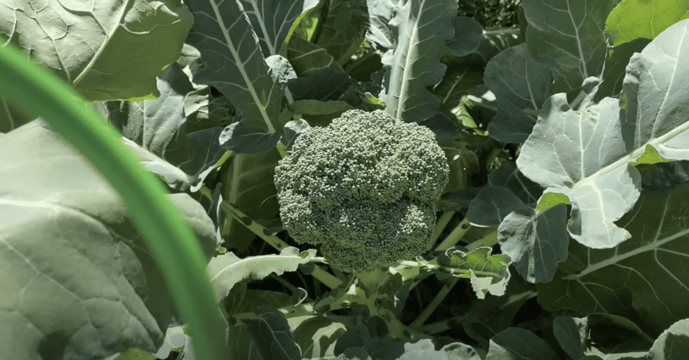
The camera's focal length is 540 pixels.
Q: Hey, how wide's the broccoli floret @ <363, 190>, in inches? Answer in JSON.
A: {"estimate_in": 5.5}
